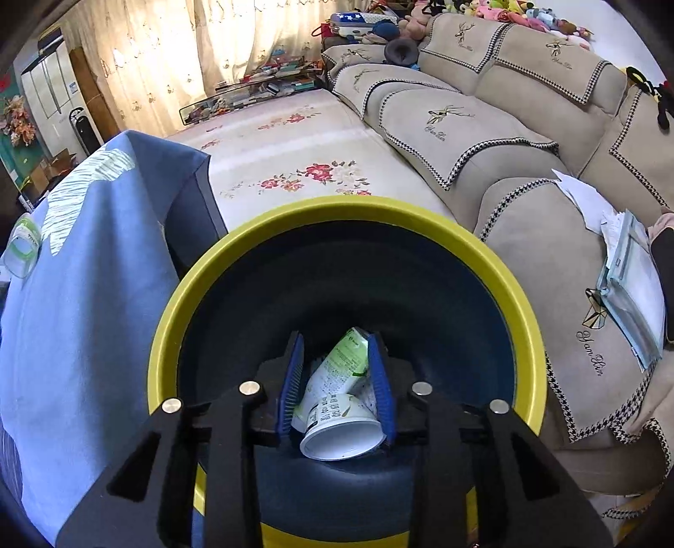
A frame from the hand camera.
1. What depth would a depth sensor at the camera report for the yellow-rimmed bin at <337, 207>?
I'd estimate 7.1 in.
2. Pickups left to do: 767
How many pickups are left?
There are 767 pickups left to do.
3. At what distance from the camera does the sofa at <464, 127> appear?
Its depth is about 25.6 in.
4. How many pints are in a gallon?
8 pints
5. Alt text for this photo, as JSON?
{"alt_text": "A gripper reaching into a dark bin with a yellow rim, with a paper cup inside, in a living room"}
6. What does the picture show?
A black gripper with blue pads is held over a round bin containing a paper cup and other litter, with a sofa and a floral-covered table behind it.
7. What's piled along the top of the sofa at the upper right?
Stuffed toys
